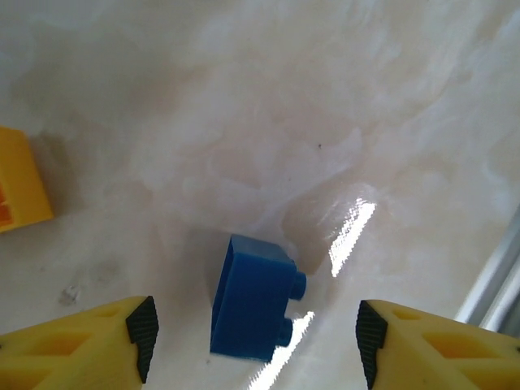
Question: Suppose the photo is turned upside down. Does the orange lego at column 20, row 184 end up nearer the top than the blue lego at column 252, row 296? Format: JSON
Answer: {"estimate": "no"}

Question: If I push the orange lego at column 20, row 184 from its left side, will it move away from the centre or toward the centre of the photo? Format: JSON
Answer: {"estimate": "toward the centre"}

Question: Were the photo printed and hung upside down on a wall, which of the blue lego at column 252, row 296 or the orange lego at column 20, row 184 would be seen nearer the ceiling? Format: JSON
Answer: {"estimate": "the blue lego"}

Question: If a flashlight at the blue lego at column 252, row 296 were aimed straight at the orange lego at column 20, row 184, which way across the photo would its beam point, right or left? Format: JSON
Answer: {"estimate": "left"}

